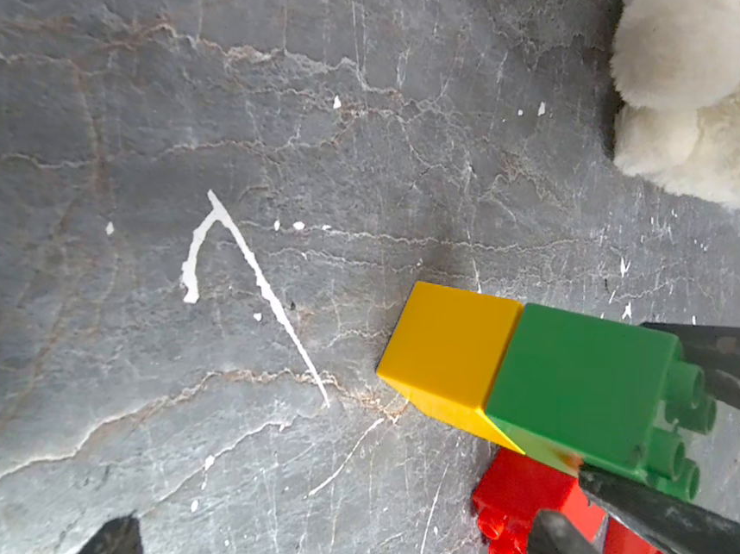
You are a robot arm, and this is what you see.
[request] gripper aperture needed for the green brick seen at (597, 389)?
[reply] 33 millimetres
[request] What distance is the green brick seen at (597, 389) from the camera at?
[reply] 142 millimetres
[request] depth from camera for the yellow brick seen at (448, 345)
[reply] 173 millimetres
